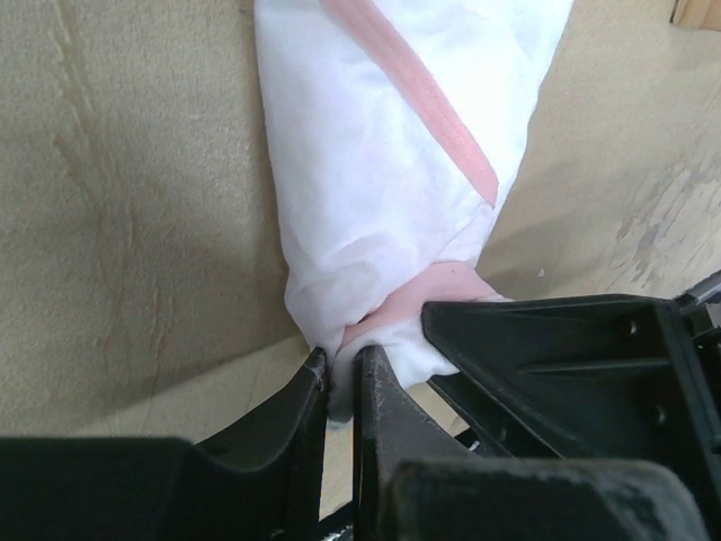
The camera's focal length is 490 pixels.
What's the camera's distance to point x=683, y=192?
12.4 in
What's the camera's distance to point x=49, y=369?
4.6 in
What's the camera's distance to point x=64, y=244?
4.2 in
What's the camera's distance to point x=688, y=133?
10.9 in
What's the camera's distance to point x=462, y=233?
6.6 in
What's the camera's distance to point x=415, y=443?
3.1 in
